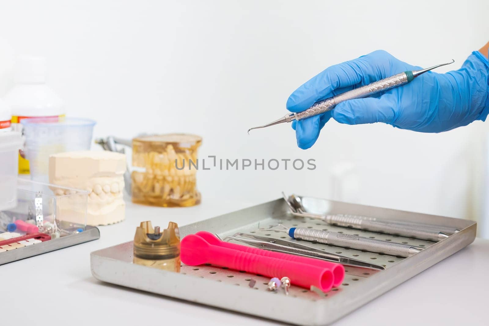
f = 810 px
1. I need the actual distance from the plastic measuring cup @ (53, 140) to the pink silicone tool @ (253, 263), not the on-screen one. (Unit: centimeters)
Approximately 30 centimeters.
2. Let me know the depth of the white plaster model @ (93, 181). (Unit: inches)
It's about 29 inches away.
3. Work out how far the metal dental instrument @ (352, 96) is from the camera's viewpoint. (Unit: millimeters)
The metal dental instrument @ (352, 96) sits about 678 millimeters away.
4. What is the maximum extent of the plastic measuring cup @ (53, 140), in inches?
About 3 inches.
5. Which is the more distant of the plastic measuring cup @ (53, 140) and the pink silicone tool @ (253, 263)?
It's the plastic measuring cup.
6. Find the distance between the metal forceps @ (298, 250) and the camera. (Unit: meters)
Around 0.62 meters.
